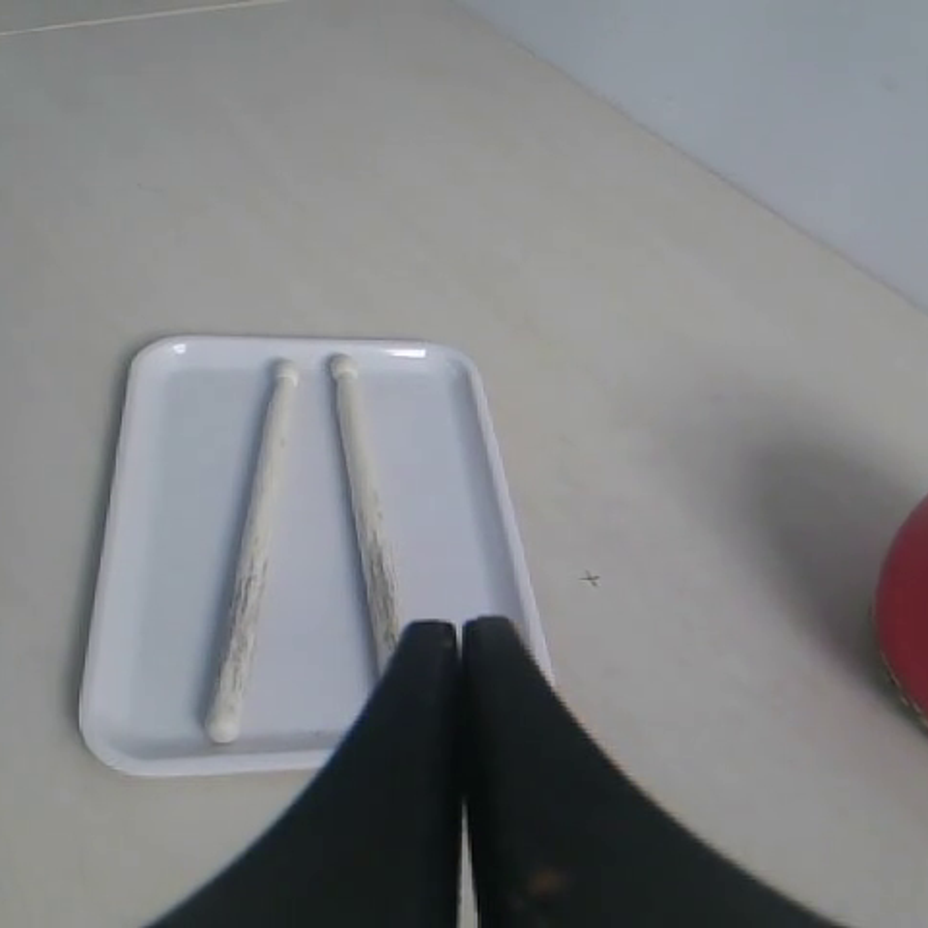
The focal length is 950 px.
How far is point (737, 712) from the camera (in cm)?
42.7
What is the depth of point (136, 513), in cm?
45.5
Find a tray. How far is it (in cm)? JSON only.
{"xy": [178, 447], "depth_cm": 49.1}
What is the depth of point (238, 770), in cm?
37.2
